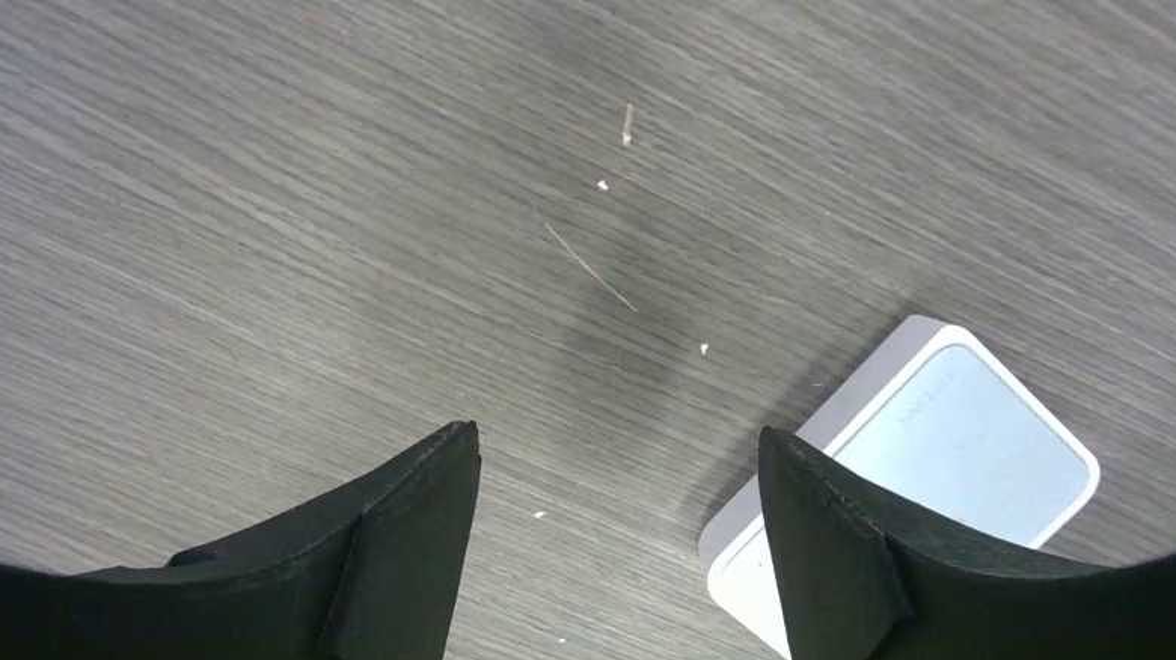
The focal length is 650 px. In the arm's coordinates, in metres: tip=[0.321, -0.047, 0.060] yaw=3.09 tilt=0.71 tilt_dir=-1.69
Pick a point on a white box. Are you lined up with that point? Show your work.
White box: pixel (931, 422)
Where the gripper would land if it went straight down: (609, 398)
Offset right in the picture: about 0.088 m
Offset up in the picture: about -0.002 m
Picture right, in the arm's axes = (cos(yaw), sin(yaw)) = (cos(3.09), sin(3.09)) = (-0.999, 0.052)
Picture up, in the arm's axes = (-sin(yaw), cos(yaw)) = (-0.052, -0.999)
Move = offset right * picture right + offset up * picture up = 0.088 * (-0.999, 0.052) + (-0.002) * (-0.052, -0.999) = (-0.088, 0.007) m
New position = tip + move = (0.321, -0.047) + (-0.088, 0.007) = (0.233, -0.040) m
Length of the move = sqrt((-0.088)^2 + 0.007^2) = 0.088 m
Lined up (within 0.02 m)? 0.088 >= 0.02, so no
